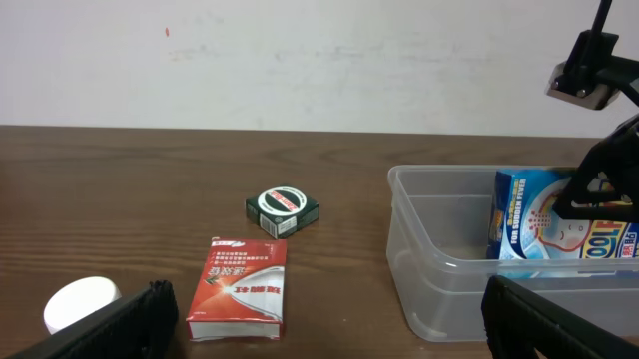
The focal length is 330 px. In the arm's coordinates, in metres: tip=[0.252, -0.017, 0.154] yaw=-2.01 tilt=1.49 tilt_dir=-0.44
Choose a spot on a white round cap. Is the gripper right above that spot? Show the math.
White round cap: at (92, 292)
Going straight down, the gripper lands: below the picture
Gap right in the picture ≈ -0.113 m
Gap up in the picture ≈ 0.046 m
Picture right, in the arm's axes = (cos(yaw), sin(yaw)) = (cos(-2.01), sin(-2.01)) = (-0.425, -0.905)
Picture up, in the arm's axes = (-sin(yaw), cos(yaw)) = (0.905, -0.425)
Move = gap right × picture right + gap up × picture up = -0.113 × (-0.425, -0.905) + 0.046 × (0.905, -0.425) = (0.090, 0.083) m
New position = tip + move = (0.252, -0.017) + (0.090, 0.083) = (0.342, 0.066) m
Length of the move = √(0.090² + 0.083²) = 0.122 m
Lined up (within 0.02 m)? 0.122 ≥ 0.02, so no
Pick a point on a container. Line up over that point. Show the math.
Container: at (442, 270)
Going straight down, the gripper lands: below the picture
Gap right in the picture ≈ 0.087 m
Gap up in the picture ≈ 0.092 m
Picture right, in the arm's axes = (cos(yaw), sin(yaw)) = (cos(-2.01), sin(-2.01)) = (-0.425, -0.905)
Picture up, in the arm's axes = (-sin(yaw), cos(yaw)) = (0.905, -0.425)
Move = gap right × picture right + gap up × picture up = 0.087 × (-0.425, -0.905) + 0.092 × (0.905, -0.425) = (0.046, -0.118) m
New position = tip + move = (0.252, -0.017) + (0.046, -0.118) = (0.298, -0.135) m
Length of the move = √(0.046² + (-0.118)²) = 0.127 m
Lined up already (within 0.02 m)? 0.127 ≥ 0.02, so no
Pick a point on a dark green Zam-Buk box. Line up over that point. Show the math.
Dark green Zam-Buk box: at (281, 209)
Going straight down, the gripper lands: below the picture
Gap right in the picture ≈ -0.037 m
Gap up in the picture ≈ 0.229 m
Picture right, in the arm's axes = (cos(yaw), sin(yaw)) = (cos(-2.01), sin(-2.01)) = (-0.425, -0.905)
Picture up, in the arm's axes = (-sin(yaw), cos(yaw)) = (0.905, -0.425)
Move = gap right × picture right + gap up × picture up = -0.037 × (-0.425, -0.905) + 0.229 × (0.905, -0.425) = (0.223, -0.064) m
New position = tip + move = (0.252, -0.017) + (0.223, -0.064) = (0.475, -0.081) m
Length of the move = √(0.223² + (-0.064)²) = 0.232 m
Lined up already (within 0.02 m)? 0.232 ≥ 0.02, so no
